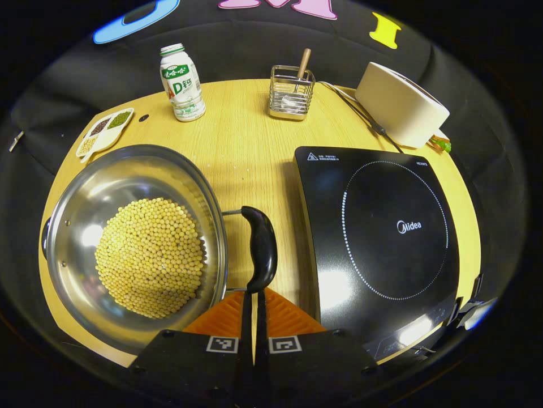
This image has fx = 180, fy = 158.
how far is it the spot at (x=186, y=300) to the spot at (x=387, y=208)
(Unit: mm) 266 millimetres
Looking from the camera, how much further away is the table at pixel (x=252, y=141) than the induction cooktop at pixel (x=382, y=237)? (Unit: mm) 122 millimetres
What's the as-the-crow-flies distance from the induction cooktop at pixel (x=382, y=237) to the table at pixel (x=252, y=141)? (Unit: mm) 251 millimetres
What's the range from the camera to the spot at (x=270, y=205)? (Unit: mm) 238 millimetres
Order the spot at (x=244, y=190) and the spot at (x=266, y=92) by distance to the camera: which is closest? the spot at (x=244, y=190)
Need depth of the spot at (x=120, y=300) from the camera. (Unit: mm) 148 millimetres
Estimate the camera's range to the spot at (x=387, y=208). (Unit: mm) 180 millimetres
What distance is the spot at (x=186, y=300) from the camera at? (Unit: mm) 171 millimetres
